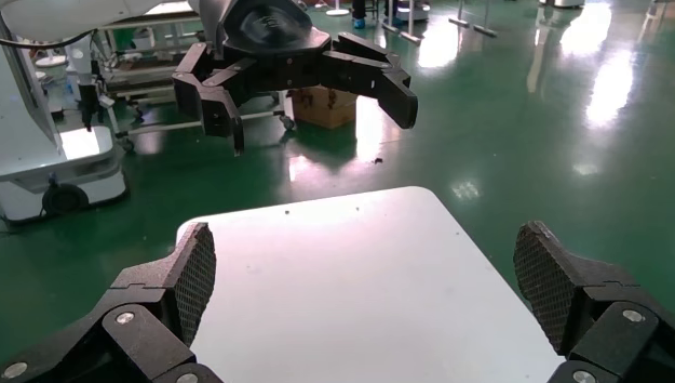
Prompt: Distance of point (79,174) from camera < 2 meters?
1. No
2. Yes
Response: 2.

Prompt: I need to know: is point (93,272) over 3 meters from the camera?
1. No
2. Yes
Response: 1.

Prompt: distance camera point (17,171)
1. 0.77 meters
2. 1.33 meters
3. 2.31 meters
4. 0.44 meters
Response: 2.

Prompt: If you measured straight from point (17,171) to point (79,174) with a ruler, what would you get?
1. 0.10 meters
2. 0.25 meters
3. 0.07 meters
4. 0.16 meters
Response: 4.

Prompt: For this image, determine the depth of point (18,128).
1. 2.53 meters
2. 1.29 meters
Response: 2.

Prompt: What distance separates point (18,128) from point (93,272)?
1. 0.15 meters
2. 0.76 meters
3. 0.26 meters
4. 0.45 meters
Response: 4.

